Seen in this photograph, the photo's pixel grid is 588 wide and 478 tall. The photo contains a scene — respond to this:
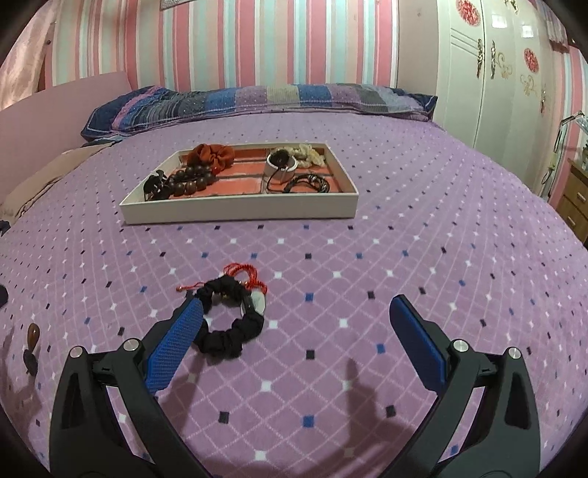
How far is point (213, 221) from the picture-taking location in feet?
0.889

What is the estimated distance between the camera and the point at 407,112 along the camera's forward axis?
1026mm

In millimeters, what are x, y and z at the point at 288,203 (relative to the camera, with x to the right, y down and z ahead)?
(-6, -35, 264)

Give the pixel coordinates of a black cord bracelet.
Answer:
(307, 181)

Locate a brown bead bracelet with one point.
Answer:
(191,180)

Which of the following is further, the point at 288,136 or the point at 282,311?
the point at 288,136

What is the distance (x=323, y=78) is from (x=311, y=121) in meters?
0.986

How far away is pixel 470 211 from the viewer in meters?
0.293

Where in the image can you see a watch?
(280, 163)

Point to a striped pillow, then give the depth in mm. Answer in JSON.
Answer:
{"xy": [257, 97], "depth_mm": 983}

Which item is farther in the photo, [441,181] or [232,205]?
[441,181]

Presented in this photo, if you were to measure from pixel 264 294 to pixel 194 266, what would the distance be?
0.269ft

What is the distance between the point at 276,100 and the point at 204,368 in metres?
1.144

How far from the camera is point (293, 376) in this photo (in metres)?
0.129

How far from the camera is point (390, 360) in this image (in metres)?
0.133

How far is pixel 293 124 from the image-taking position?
0.733 m

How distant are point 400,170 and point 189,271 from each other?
1.368ft

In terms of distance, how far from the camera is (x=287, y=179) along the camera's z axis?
1.185 feet

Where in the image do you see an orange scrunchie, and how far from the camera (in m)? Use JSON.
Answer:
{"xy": [211, 154], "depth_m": 0.397}

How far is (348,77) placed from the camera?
4.600 ft

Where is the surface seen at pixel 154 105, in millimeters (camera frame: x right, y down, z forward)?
(-858, -794, 1039)

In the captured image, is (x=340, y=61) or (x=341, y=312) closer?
(x=341, y=312)
